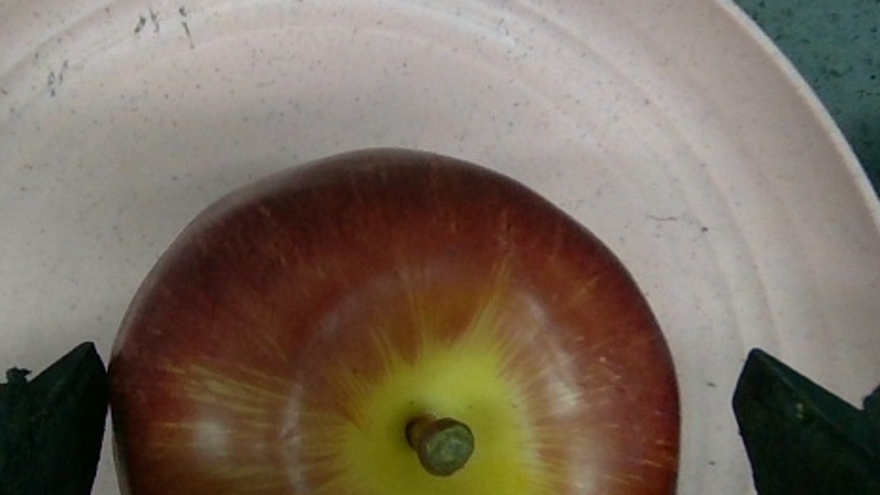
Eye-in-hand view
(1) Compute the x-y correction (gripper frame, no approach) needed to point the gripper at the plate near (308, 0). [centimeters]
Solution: Left: 1.8 centimeters, up: 2.9 centimeters.
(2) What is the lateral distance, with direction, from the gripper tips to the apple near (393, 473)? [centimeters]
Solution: Left: 0.5 centimeters.
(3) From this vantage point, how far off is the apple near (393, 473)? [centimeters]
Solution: 8.2 centimeters.
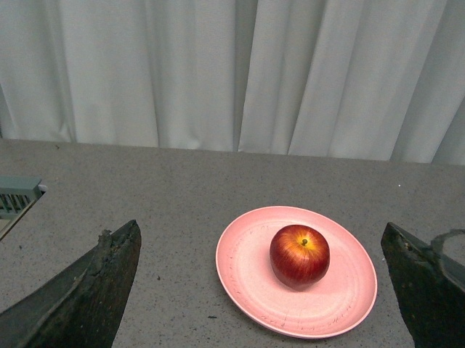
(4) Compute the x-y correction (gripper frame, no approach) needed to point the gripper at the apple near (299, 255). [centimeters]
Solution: Right: 7.5 centimeters, down: 20.0 centimeters.
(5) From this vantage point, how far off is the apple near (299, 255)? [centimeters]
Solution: 36.5 centimeters.
